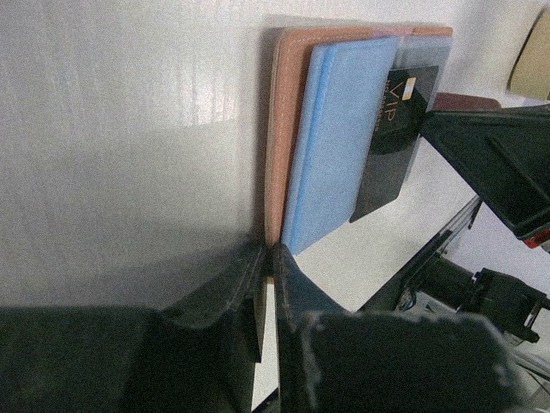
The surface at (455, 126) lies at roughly 19 cm from the camera.
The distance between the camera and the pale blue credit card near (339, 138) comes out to 14 cm.
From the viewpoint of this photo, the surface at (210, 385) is 6 cm away.
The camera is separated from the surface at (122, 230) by 9 cm.
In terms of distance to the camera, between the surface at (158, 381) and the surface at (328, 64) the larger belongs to the surface at (328, 64).
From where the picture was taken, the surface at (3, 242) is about 7 cm away.
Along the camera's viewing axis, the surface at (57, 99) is 7 cm out.
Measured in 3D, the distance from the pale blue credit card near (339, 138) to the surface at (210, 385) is 11 cm.
